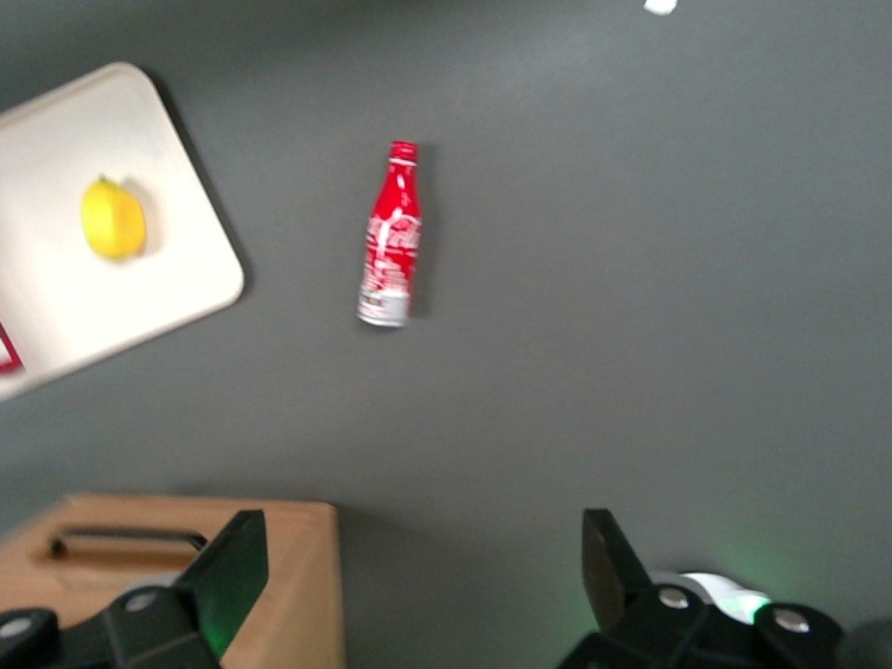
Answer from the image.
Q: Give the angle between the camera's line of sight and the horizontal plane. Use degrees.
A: ~77°
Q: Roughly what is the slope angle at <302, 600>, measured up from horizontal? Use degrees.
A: ~89°
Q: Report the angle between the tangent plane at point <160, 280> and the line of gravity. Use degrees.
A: ~89°
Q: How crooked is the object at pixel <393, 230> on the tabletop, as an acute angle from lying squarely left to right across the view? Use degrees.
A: ~82°
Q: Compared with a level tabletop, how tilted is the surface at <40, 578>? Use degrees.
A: ~90°
